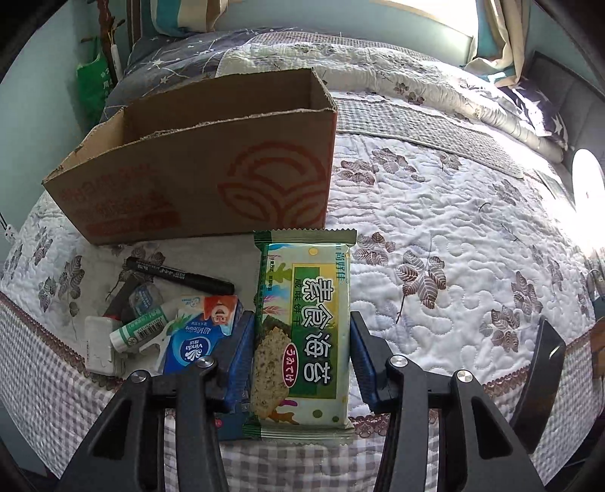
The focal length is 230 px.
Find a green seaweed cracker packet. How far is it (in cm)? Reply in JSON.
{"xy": [299, 395], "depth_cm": 9.4}
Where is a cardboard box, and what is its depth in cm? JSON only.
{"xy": [231, 152], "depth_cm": 15.2}
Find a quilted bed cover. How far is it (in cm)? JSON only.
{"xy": [438, 188], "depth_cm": 28.2}
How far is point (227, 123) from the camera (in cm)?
13.1
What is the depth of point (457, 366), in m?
0.155
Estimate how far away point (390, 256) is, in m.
0.219
